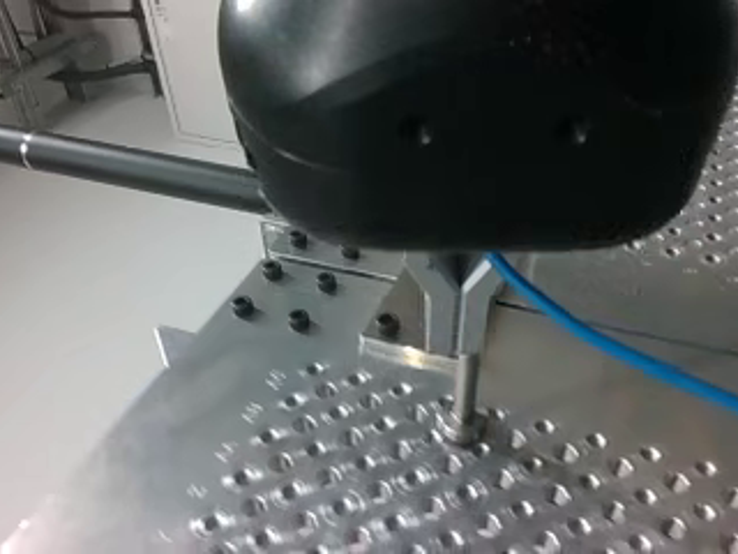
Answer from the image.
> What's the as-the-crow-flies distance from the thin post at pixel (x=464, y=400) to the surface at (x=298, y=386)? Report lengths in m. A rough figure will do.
0.07 meters
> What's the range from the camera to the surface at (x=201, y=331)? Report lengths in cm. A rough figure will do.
33 centimeters
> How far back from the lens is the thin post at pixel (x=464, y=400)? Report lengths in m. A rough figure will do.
0.26 meters
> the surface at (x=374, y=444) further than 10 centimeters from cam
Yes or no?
Yes
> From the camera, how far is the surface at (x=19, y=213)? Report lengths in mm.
1739 millimeters
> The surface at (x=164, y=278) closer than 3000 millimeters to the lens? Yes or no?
Yes
